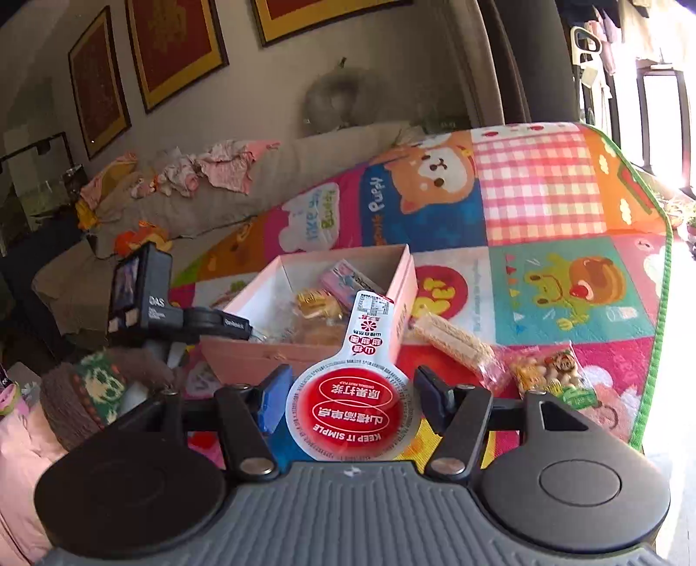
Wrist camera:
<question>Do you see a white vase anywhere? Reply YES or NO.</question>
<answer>NO</answer>
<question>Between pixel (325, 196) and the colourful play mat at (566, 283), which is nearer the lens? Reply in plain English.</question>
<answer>Weighing the colourful play mat at (566, 283) against pixel (325, 196) for camera distance, the nearer is the colourful play mat at (566, 283).</answer>
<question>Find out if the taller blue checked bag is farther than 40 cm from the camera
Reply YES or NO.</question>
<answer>This photo doesn't show any taller blue checked bag.</answer>
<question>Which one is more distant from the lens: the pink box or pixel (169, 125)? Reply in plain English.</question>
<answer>Of the pink box and pixel (169, 125), the one farther from the camera is pixel (169, 125).</answer>
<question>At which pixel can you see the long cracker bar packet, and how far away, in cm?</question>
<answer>(453, 344), 29.7 cm</answer>
